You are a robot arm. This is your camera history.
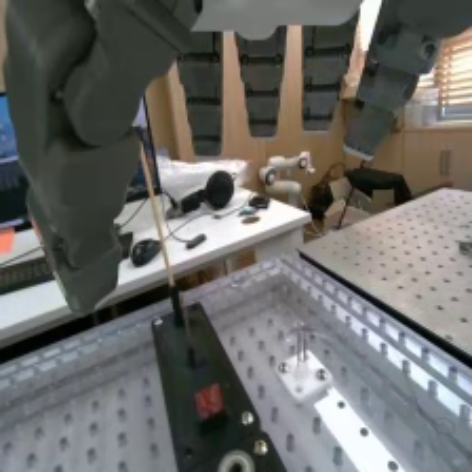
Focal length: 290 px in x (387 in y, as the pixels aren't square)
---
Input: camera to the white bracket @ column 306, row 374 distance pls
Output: Roughly 10 inches from the viewpoint.
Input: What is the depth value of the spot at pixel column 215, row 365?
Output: Around 11 inches.
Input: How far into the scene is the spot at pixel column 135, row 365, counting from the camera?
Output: The depth is 13 inches.
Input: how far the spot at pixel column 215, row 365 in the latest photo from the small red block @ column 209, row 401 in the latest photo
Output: About 2 inches.
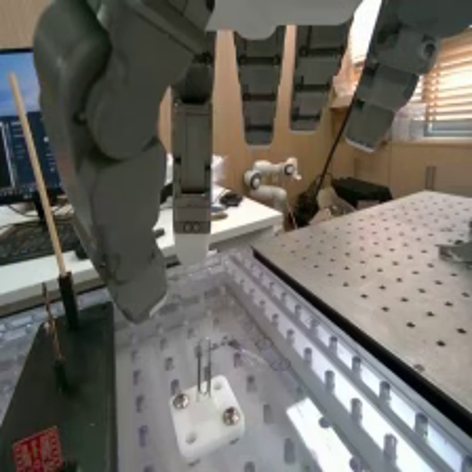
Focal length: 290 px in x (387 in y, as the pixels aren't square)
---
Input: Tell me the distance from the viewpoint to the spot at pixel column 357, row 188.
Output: I'd say 94 inches.
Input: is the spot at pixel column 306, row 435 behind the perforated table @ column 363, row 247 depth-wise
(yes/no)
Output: no
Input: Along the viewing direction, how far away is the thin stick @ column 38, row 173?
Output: 10 inches or so.
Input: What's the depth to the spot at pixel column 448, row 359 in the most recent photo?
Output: It's 8 inches away.
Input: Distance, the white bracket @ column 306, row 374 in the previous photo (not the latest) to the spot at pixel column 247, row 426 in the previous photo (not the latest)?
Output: Around 3 inches.
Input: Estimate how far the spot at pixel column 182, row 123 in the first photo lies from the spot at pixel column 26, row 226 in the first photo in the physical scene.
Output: Just about 67 inches.
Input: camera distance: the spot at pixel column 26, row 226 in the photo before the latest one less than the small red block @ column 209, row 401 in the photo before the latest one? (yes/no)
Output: no
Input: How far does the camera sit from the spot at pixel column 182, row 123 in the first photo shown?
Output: That's 96 inches.
